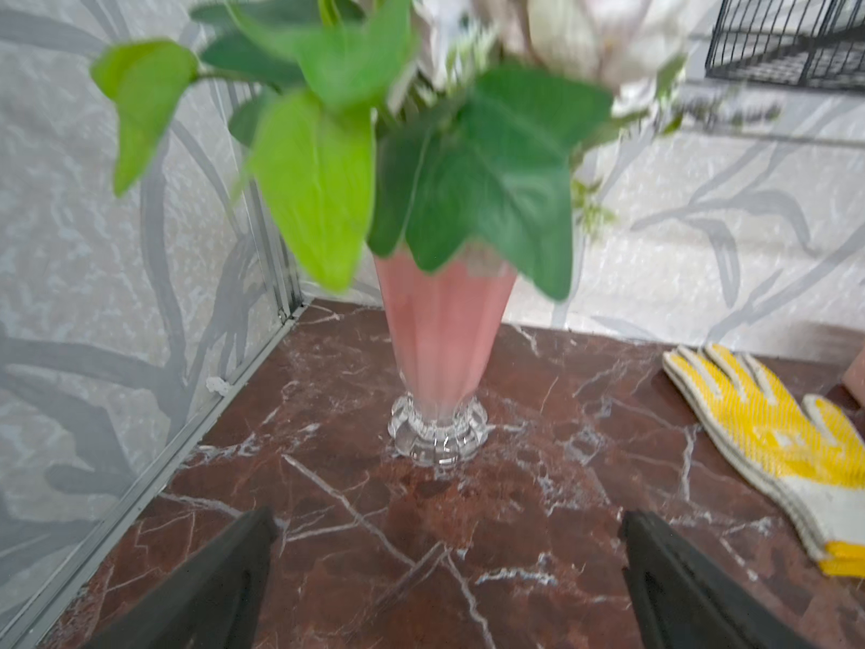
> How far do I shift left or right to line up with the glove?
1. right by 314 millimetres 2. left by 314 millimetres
1
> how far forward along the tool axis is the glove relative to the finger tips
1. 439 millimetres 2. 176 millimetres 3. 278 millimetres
2
